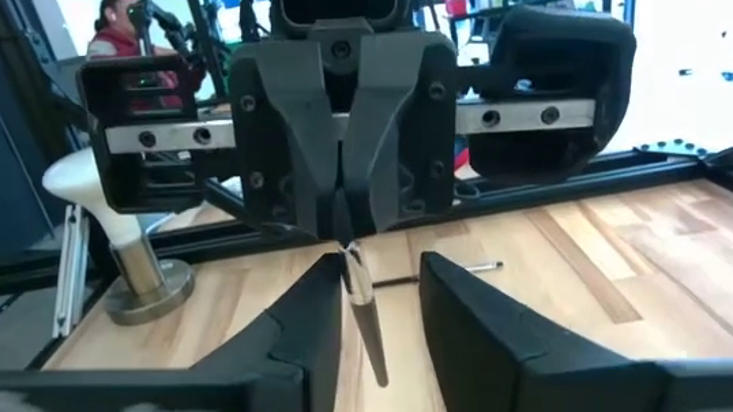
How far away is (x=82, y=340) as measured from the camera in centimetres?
44.9

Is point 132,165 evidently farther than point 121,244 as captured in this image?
No

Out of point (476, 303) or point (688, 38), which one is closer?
point (476, 303)

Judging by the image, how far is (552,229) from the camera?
1.578 feet

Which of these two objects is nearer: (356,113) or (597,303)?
(356,113)

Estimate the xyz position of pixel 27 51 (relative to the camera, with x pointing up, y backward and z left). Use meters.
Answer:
(0.162, -0.443, 0.356)

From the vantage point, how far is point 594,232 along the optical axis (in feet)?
1.525

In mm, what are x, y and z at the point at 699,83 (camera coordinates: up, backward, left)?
(855, -3180, -2329)

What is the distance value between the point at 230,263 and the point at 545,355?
51.7 cm

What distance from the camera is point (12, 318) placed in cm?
51.2

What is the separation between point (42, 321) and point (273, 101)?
21.01 inches

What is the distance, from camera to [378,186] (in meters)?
0.098

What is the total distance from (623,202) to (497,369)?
1.685 feet

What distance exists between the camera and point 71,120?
0.474m

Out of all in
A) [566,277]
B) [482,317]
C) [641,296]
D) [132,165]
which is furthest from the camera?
[566,277]

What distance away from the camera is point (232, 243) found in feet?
1.796

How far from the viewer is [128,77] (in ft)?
0.498

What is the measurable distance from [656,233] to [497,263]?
0.514 ft

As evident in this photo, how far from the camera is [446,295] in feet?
0.281

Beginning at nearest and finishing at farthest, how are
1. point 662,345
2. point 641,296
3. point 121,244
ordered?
1. point 662,345
2. point 641,296
3. point 121,244

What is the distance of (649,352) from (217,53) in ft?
5.419

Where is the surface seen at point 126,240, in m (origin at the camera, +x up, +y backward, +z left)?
(-0.036, -0.454, 0.253)

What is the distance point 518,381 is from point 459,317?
0.75 inches
